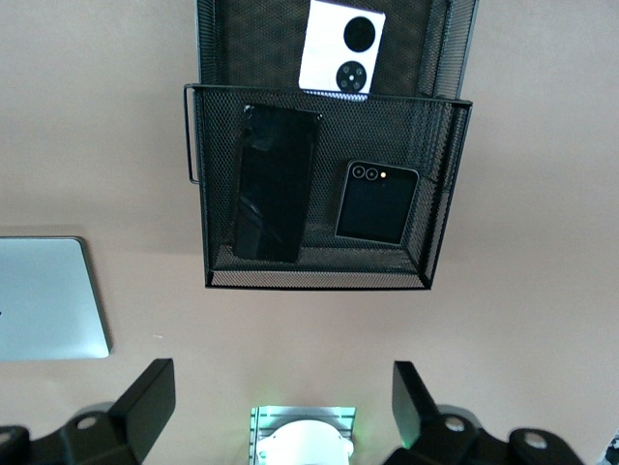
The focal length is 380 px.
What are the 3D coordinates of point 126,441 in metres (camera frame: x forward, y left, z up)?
(0.112, 0.056, -0.062)

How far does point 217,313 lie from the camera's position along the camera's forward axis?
0.592 m

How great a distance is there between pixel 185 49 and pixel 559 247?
0.607 meters

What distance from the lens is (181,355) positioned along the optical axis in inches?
24.56

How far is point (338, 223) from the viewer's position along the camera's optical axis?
1.267 ft

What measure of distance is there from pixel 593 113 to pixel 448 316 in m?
0.359

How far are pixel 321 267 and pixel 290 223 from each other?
73mm

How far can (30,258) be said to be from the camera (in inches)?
20.65

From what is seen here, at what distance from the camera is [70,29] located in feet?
1.372

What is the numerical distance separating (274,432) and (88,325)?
0.385m

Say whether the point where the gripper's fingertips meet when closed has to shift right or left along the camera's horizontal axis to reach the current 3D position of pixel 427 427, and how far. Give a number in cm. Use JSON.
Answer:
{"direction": "right", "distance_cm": 4.4}

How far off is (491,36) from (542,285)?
39.7 cm

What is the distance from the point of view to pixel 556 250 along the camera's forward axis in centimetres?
58.6

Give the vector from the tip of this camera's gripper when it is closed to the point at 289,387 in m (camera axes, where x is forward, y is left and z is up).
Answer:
(0.507, 0.029, -0.215)

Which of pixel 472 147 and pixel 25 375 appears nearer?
pixel 472 147

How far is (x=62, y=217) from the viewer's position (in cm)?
50.9

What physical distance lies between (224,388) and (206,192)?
43.3cm

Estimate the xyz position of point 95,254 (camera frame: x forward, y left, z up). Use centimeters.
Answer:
(53.6, 31.2, -2.9)

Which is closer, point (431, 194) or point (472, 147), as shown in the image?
point (431, 194)

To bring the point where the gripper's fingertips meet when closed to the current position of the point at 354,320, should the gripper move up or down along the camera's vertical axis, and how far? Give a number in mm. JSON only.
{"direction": "down", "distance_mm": 82}

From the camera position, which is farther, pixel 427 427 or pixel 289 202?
pixel 289 202

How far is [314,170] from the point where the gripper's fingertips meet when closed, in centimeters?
24.6

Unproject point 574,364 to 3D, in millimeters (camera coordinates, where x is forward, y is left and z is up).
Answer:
(696, -494, -245)

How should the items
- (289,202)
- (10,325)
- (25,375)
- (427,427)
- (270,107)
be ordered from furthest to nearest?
(25,375), (10,325), (289,202), (270,107), (427,427)

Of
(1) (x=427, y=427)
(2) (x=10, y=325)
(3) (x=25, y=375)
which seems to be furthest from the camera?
(3) (x=25, y=375)

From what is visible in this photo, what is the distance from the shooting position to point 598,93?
0.487 m

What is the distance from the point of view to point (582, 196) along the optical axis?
0.549 meters
